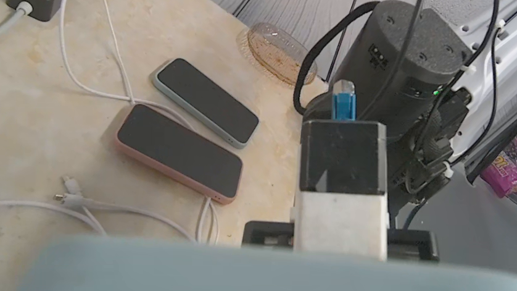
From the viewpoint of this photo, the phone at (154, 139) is 0.464 m away.
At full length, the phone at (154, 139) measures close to 0.148 m.
